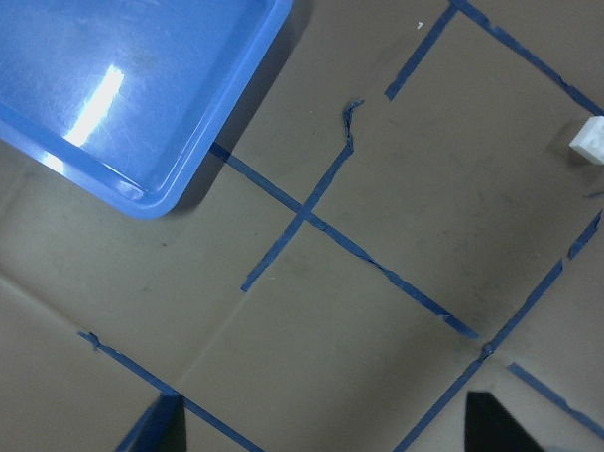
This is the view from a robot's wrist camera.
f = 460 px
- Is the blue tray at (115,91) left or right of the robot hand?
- left
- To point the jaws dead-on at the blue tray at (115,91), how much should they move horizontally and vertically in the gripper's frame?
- left: 0.180m / up: 0.172m
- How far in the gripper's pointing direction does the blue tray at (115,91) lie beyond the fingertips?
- 0.299m
